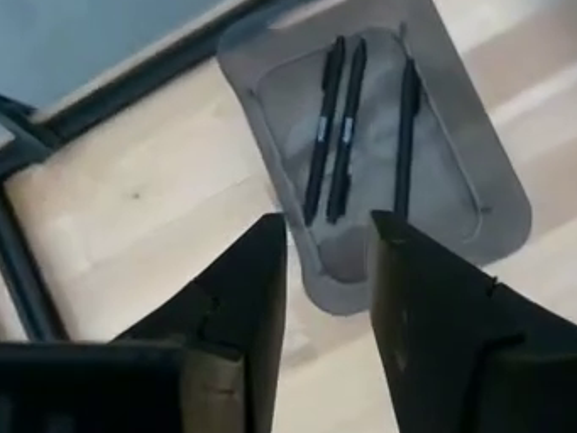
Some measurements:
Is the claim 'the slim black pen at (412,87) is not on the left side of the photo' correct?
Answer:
Yes.
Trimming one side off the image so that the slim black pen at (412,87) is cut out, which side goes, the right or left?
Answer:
Right.
